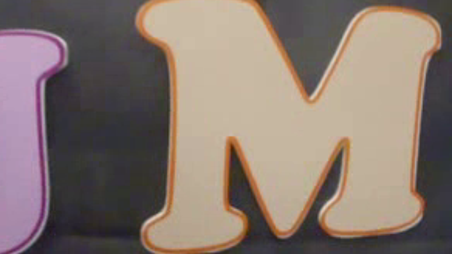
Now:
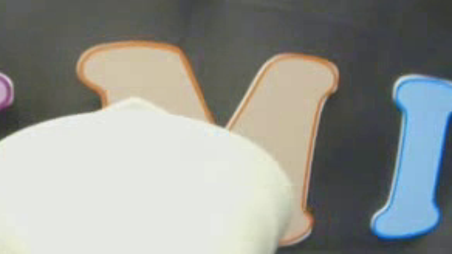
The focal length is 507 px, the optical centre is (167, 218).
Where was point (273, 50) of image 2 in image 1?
[362, 3]
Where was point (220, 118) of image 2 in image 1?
[309, 77]
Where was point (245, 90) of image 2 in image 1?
[335, 46]
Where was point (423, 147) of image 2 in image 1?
out of view
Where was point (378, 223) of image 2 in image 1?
out of view
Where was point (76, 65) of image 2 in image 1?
[135, 20]
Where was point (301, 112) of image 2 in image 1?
[402, 72]
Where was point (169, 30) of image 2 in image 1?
out of view
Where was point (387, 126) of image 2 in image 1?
out of view
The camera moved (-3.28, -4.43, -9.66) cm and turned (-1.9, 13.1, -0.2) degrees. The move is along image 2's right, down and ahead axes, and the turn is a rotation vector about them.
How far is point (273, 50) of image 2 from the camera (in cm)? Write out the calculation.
In image 1: (362, 3)
Lens distortion: too large to triangulate
Depth ≈ 63.1 cm
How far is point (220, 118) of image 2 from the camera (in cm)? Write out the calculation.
In image 1: (309, 77)
Lens distortion: too large to triangulate
Depth ≈ 64.2 cm
